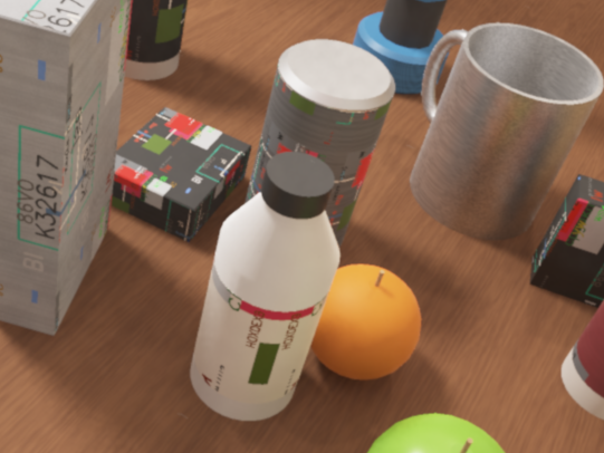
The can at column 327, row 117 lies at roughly 0.48 m from the camera.
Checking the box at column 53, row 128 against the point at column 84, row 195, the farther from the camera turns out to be the point at column 84, row 195.
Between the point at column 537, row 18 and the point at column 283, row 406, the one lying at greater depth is the point at column 537, row 18.
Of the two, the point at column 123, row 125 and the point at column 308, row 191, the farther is the point at column 123, row 125.
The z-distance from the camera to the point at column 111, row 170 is 0.50 m.
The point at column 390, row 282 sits 0.47 m from the camera.
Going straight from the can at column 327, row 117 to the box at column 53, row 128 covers 0.15 m.
